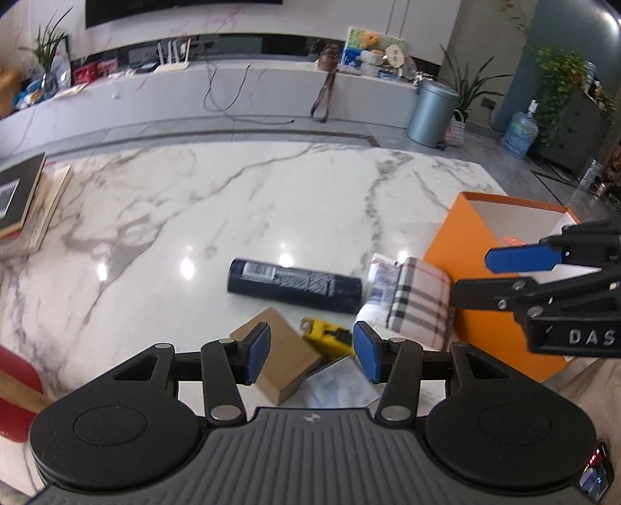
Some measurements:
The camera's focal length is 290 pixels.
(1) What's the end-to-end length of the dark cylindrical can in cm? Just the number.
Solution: 13
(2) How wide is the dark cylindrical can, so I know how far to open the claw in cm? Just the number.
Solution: 4
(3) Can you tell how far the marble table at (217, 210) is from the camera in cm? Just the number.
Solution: 37
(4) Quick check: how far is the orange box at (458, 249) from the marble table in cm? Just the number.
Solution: 30
